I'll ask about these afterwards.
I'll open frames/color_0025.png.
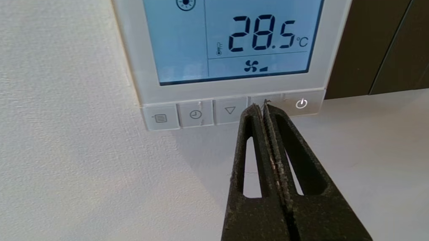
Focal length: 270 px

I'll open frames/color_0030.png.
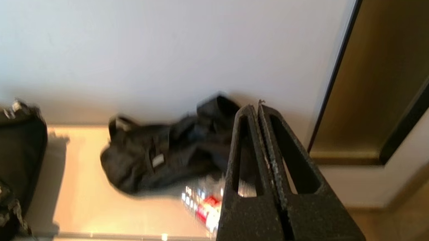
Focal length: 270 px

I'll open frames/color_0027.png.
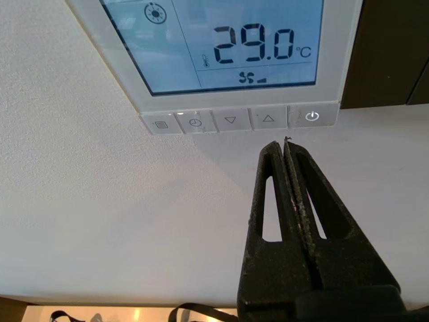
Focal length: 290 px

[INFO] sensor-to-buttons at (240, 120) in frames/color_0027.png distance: 5 in
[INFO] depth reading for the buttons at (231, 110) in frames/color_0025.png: 5 in
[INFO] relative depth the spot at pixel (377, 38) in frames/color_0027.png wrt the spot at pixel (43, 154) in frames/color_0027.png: -4 in
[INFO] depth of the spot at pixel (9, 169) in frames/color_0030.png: 24 in
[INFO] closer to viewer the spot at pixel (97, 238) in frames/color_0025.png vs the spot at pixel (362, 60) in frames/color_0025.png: the spot at pixel (362, 60) in frames/color_0025.png
